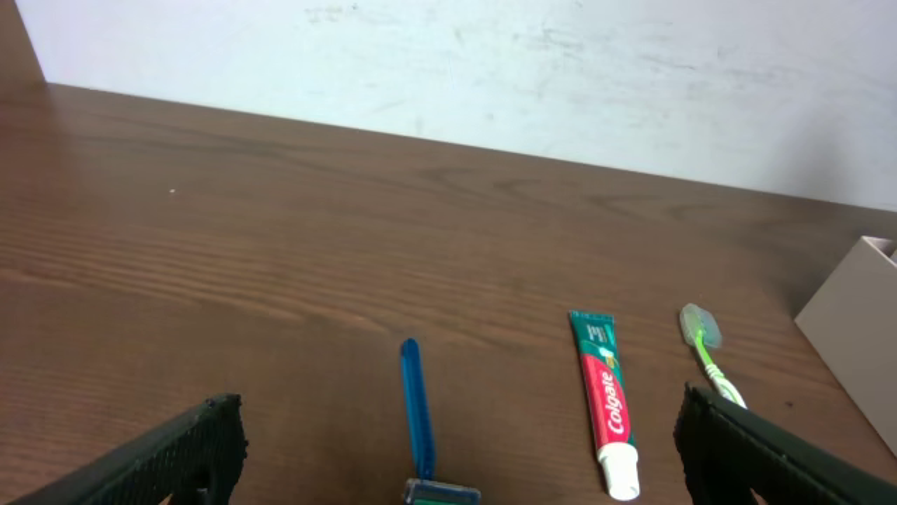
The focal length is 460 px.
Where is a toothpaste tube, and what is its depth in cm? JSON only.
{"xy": [593, 324], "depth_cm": 34.0}
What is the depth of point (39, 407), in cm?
24.3
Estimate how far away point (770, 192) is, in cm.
61.3
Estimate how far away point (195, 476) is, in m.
0.08
